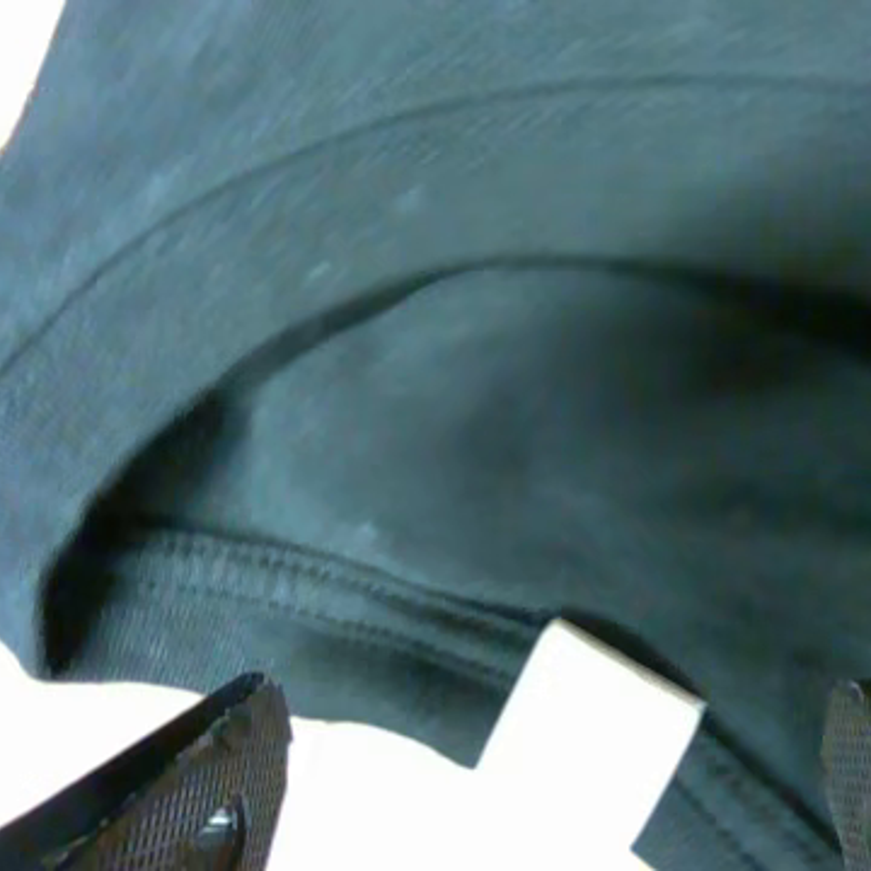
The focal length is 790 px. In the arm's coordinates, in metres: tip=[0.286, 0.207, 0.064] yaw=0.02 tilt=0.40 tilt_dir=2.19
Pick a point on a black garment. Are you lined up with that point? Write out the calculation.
Black garment: pixel (710, 325)
Going straight down, the gripper lands at: (638, 559)
Gap right in the picture ≈ 0.014 m
Gap up in the picture ≈ 0.050 m
Picture right, in the arm's axes = (cos(yaw), sin(yaw)) = (cos(0.02), sin(0.02)) = (1.000, 0.020)
Picture up, in the arm's axes = (-sin(yaw), cos(yaw)) = (-0.020, 1.000)
Move = gap right × picture right + gap up × picture up = 0.014 × (1.000, 0.020) + 0.050 × (-0.020, 1.000) = (0.013, 0.050) m
New position = tip + move = (0.286, 0.207) + (0.013, 0.050) = (0.299, 0.257) m
Length of the move = √(0.013² + 0.050²) = 0.052 m
Lined up (within 0.02 m)? 0.052 ≥ 0.02, so no
